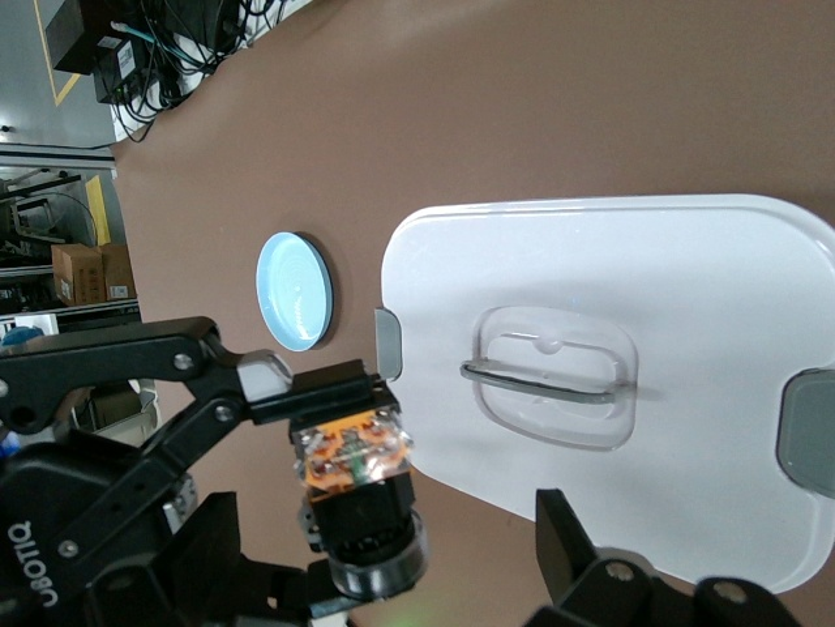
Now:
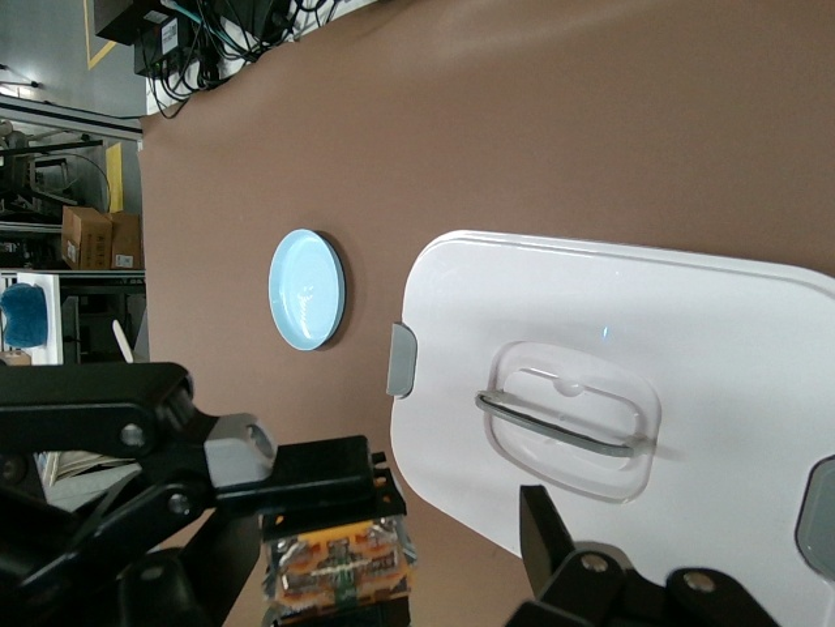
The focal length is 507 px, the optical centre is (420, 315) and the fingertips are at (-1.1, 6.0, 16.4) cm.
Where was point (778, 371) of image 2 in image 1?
[742, 299]
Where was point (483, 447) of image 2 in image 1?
[476, 416]
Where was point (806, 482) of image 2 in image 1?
[781, 401]
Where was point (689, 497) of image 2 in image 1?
[673, 434]
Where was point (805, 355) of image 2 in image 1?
[765, 279]
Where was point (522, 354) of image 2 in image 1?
[501, 320]
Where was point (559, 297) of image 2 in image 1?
[526, 258]
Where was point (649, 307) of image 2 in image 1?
[612, 256]
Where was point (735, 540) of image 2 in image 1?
[721, 468]
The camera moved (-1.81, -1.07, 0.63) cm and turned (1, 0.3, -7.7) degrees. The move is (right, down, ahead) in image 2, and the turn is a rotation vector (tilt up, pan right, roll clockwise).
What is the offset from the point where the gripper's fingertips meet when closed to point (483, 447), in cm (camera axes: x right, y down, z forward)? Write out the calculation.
Same point in image 1: (476, 416)
Lens distortion: small
Without the rotation = (476, 416) rotated by (-1, -0.3, 7.7) degrees = (459, 432)
Shift in x = 459 - 483 = -24 px
Pixels from centre = 459 - 420 = 39 px
Depth = (focal length * move right - pixels from centre * move ahead) / shift = (507 * (-1.81) - 39 * 0.63) / (-24) = (-917.67 - 24.57) / (-24) = -942.24 / (-24) = 39.3 cm
Right of the camera = (x - centre x) * depth / focal length = (483 - 420) * 39.3 / 507 = 4.9 cm
Down from the camera = (y - centre y) * depth / focal length = (447 - 315) * 39.3 / 507 = 10.2 cm
Offset = (right, down, depth) - fingertips = (4.9, 10.2, 39.3) - (-1.1, 6.0, 16.4) = (6.0, 4.2, 22.9) cm
Between the fingers? no
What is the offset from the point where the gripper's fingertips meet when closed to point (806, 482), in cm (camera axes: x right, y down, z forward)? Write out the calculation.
Same point in image 1: (781, 401)
Lens distortion: small
Without the rotation = (781, 401) rotated by (-1, -0.3, 7.7) degrees = (763, 457)
Shift in x = 763 - 806 = -43 px
Pixels from centre = 763 - 420 = 343 px
Depth = (focal length * move right - pixels from centre * move ahead) / shift = (507 * (-1.81) - 343 * 0.63) / (-43) = (-917.67 - 216.09) / (-43) = -1133.76 / (-43) = 26.4 cm
Right of the camera: about 20.4 cm
Down from the camera: about 8.8 cm
Offset = (right, down, depth) - fingertips = (20.4, 8.8, 26.4) - (-1.1, 6.0, 16.4) = (21.5, 2.8, 10.0) cm
Between the fingers? no
